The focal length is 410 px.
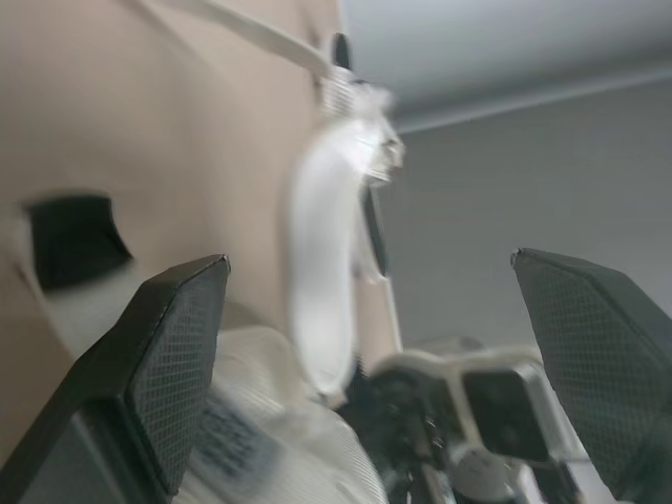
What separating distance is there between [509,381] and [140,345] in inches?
6.69

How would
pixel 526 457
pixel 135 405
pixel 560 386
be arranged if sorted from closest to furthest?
1. pixel 135 405
2. pixel 560 386
3. pixel 526 457

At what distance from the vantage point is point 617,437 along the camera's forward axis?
2.63 inches

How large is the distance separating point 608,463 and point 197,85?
175mm

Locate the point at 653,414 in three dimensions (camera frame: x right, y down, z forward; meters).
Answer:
(0.047, 0.025, 0.060)

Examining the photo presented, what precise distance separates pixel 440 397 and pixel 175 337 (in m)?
0.174

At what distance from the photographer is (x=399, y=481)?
8.12 inches

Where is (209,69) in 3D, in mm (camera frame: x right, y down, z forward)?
(-56, -77, 177)

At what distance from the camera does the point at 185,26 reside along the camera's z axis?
164mm

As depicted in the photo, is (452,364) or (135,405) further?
(452,364)

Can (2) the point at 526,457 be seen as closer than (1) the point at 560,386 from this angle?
No

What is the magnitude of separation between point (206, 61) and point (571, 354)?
173mm

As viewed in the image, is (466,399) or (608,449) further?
(466,399)

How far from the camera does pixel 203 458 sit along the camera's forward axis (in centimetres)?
8.5

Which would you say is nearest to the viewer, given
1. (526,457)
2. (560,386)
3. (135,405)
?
(135,405)

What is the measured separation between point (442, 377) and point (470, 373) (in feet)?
0.057

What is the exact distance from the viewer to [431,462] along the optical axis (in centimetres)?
20.7

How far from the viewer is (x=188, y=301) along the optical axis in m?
0.074

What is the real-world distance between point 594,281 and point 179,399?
7.5cm

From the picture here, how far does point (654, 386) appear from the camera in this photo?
0.060 meters

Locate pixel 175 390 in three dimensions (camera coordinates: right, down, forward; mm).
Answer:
(-27, 24, 68)

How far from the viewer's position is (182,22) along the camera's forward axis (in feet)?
0.533

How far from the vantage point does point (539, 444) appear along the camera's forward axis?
0.178m
